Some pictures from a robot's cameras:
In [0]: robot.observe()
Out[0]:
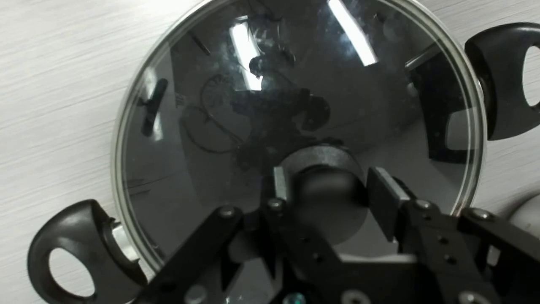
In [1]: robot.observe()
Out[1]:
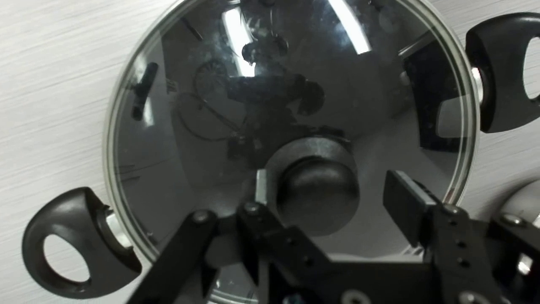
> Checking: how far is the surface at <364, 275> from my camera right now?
9.0 cm
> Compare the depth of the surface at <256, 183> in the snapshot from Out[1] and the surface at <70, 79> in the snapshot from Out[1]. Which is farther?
the surface at <70, 79> in the snapshot from Out[1]
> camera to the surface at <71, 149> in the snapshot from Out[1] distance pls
30.6 cm
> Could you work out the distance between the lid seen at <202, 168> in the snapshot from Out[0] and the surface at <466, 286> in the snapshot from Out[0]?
16.4 cm
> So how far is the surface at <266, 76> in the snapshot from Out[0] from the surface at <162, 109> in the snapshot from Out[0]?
7.1 cm
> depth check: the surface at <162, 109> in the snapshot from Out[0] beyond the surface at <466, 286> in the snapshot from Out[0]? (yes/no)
yes
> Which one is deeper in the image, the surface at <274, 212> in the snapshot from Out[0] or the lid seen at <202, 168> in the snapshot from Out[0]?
the lid seen at <202, 168> in the snapshot from Out[0]
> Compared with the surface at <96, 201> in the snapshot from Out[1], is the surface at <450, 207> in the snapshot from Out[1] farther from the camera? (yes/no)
no
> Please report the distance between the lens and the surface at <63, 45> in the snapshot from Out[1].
27.7 cm
